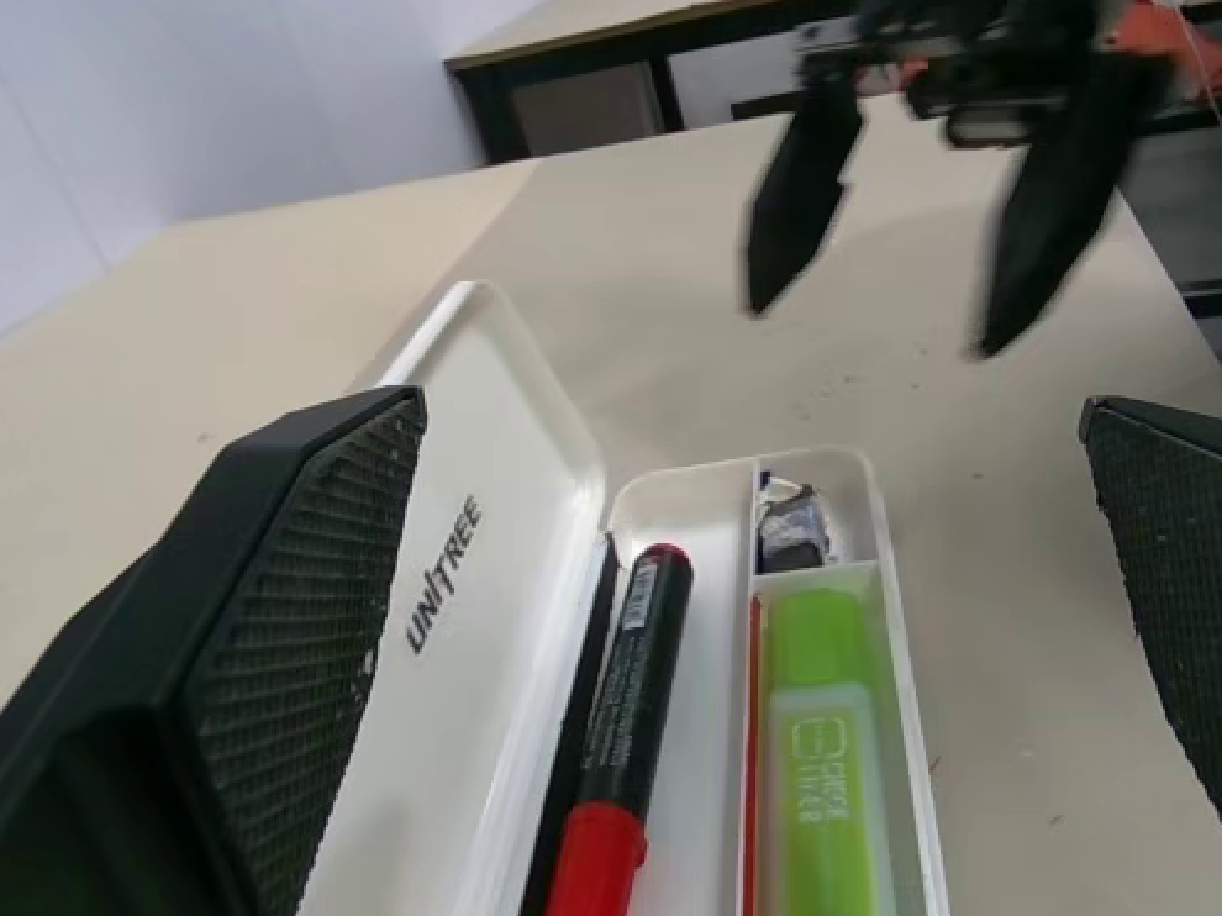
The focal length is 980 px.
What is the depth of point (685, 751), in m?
0.23
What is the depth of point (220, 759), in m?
0.06
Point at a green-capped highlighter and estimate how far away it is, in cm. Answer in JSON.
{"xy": [825, 890], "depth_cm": 19.0}
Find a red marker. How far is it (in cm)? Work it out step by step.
Position in the image: (606, 828)
Edges: (587, 744), (656, 760)
Size in the image = sqrt((656 - 587)^2 + (760 - 744)^2) = 71 px
Real size ≈ 1.6 cm
Distance = focal length * real size / size in the image = 980 * 1.6 / 71 = 22.1 cm
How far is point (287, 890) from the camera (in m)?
0.07
